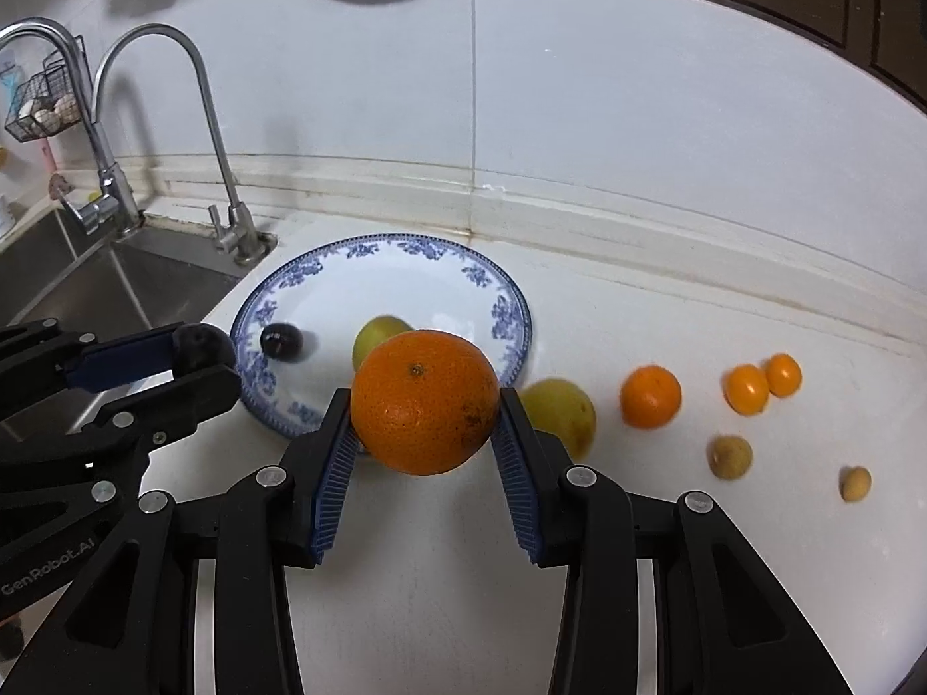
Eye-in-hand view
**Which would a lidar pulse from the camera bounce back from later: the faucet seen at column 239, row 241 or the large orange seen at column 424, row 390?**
The faucet

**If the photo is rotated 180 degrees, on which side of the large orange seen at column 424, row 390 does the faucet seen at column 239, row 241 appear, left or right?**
Right

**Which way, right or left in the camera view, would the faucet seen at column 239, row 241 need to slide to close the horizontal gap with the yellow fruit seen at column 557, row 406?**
Right

